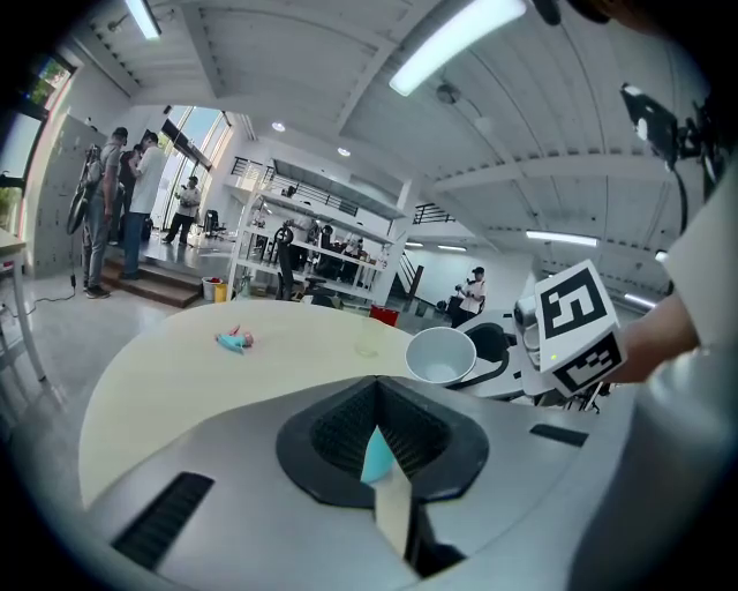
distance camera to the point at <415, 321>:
12.6 feet
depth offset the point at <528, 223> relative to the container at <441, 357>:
8.0 feet
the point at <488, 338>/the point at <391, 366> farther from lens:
The point at <391, 366>
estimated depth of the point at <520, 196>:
6.8 feet
